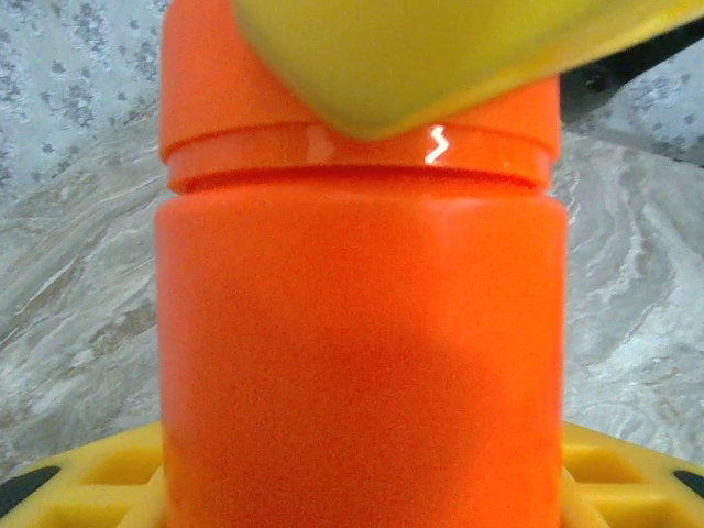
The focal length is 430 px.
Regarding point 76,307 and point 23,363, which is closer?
point 23,363

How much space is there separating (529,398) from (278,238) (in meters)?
0.036

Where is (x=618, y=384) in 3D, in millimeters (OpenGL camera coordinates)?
(207, -95, -338)

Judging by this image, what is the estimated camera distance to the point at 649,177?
49.4 cm

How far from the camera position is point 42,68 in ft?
1.463

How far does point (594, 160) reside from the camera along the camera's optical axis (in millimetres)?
510

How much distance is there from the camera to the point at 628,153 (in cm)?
52.1

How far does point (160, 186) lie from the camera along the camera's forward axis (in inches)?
18.28

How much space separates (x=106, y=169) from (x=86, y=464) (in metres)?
0.500

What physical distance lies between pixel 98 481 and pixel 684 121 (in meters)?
0.700

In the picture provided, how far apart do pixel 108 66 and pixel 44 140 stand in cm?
11.8

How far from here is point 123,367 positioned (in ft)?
1.106

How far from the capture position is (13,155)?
446 mm

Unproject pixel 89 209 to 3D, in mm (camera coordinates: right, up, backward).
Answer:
(-277, 57, -442)

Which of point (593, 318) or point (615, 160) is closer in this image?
point (593, 318)

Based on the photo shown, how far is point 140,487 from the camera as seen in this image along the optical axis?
0.192 feet

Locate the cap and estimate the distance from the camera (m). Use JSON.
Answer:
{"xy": [198, 109], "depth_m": 0.051}

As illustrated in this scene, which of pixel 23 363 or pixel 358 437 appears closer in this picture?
pixel 358 437
